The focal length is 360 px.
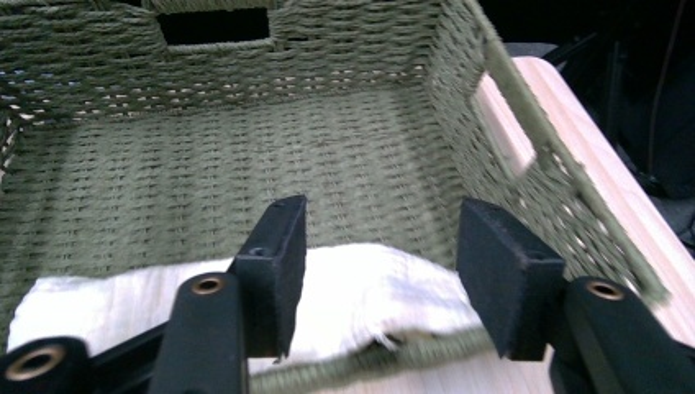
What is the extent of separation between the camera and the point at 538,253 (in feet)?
0.233

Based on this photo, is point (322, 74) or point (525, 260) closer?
point (525, 260)

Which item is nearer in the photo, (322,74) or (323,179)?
(323,179)

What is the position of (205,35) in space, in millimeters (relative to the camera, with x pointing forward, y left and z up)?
(302, 120, 139)

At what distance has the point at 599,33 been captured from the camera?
103.4cm

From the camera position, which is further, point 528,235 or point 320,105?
point 320,105

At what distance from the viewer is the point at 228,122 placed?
33.0cm

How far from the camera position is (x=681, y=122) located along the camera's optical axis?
900 millimetres

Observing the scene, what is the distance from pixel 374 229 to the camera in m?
0.282

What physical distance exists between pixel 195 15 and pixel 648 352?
334mm

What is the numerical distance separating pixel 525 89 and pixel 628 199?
191 mm

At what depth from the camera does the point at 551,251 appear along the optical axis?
0.234ft

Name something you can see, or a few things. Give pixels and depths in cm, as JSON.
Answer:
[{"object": "towel", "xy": [361, 288], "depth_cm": 22.7}, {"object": "cut-out handle", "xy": [215, 25], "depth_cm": 29.9}]

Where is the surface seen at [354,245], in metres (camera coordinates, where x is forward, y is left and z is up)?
(0.257, -0.006, -0.034)

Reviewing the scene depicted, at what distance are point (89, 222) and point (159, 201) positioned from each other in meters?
0.052

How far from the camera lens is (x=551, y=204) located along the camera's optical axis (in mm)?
198

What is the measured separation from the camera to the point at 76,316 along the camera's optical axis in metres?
0.220

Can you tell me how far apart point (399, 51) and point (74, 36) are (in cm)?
25.5
